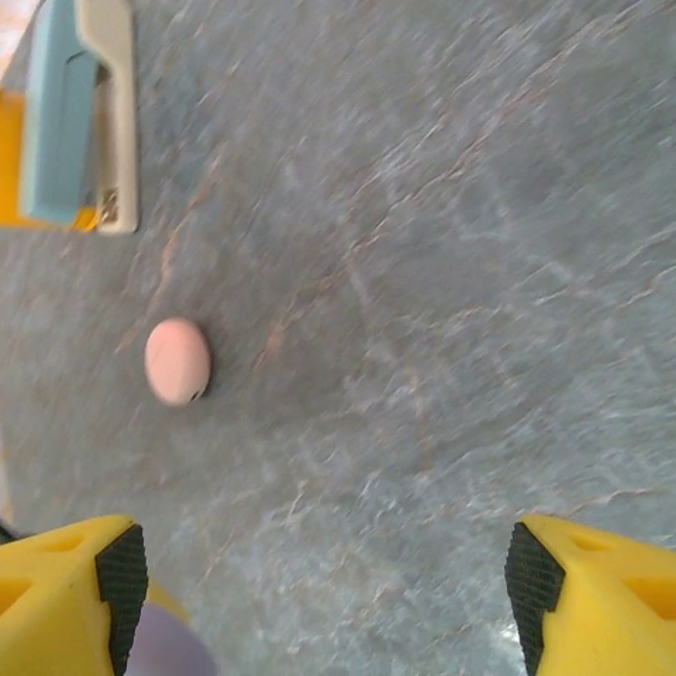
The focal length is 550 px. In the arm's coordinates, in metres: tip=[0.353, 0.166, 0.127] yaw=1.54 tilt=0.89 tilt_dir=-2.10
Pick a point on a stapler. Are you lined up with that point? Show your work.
Stapler: at (82, 97)
Spot straight below the gripper: (590, 430)
Error right in the picture ≈ -0.287 m
Error up in the picture ≈ 0.161 m
Picture right, in the arm's axes = (cos(yaw), sin(yaw)) = (cos(1.54), sin(1.54)) = (0.031, 1.000)
Picture up, in the arm's axes = (-sin(yaw), cos(yaw)) = (-1.000, 0.031)
Move = error right × picture right + error up × picture up = -0.287 × (0.031, 1.000) + 0.161 × (-1.000, 0.031) = (-0.170, -0.282) m
New position = tip + move = (0.353, 0.166) + (-0.170, -0.282) = (0.183, -0.116) m
Distance to move = √((-0.170)² + (-0.282)²) = 0.329 m
Lined up (within 0.02 m)? 0.329 ≥ 0.02, so no
